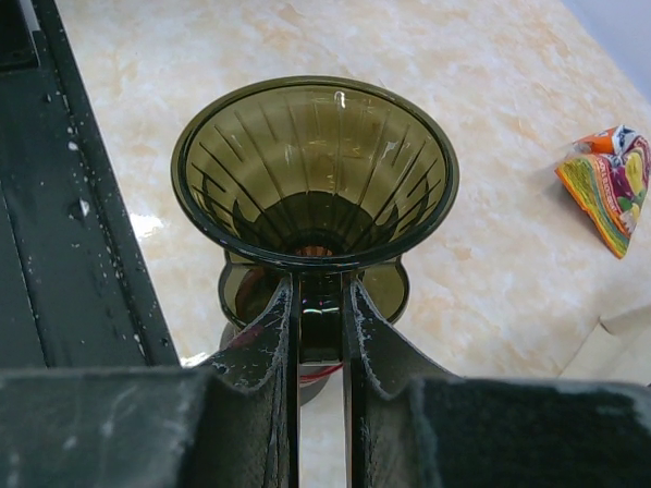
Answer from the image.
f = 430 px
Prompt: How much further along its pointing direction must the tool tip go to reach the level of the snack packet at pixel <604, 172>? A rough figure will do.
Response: About 0.25 meters, forward only.

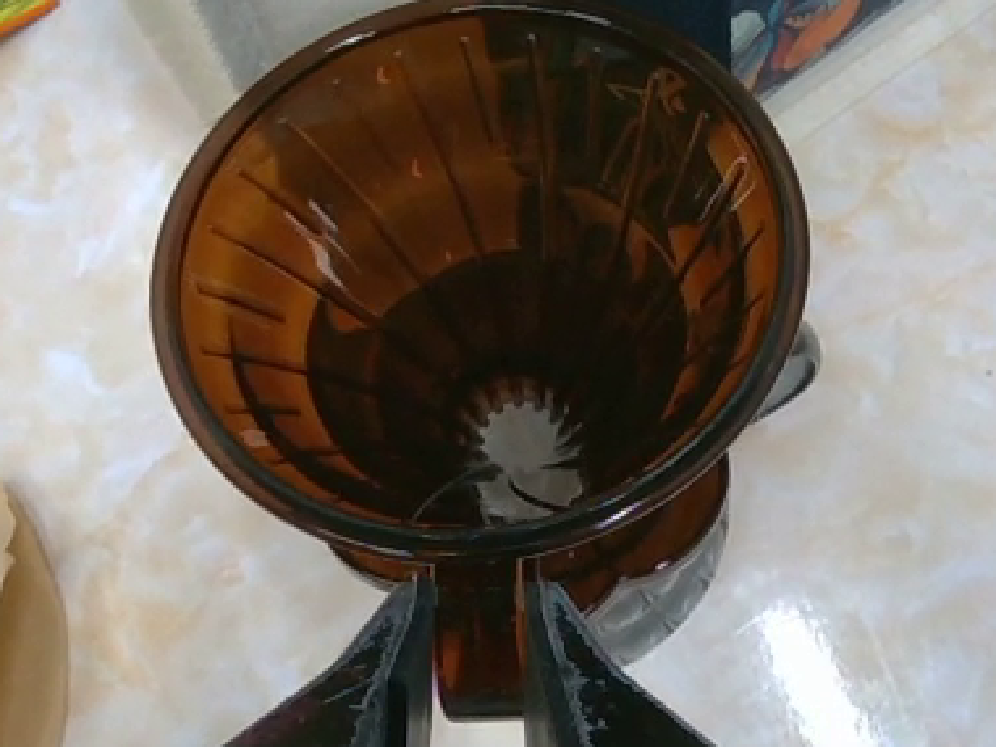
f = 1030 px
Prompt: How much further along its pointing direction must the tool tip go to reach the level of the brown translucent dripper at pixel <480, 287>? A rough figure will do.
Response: About 0.09 meters, forward only.

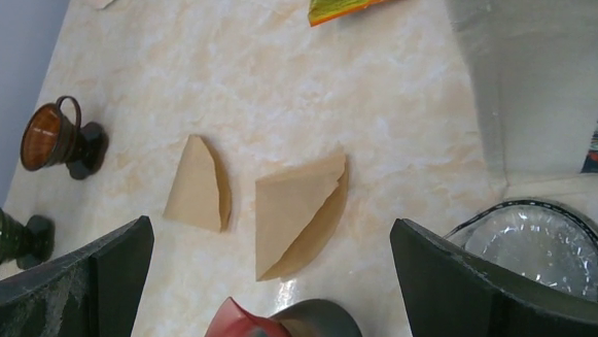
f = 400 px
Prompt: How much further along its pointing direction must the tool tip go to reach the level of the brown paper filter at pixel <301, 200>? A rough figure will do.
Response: About 0.15 meters, forward only.

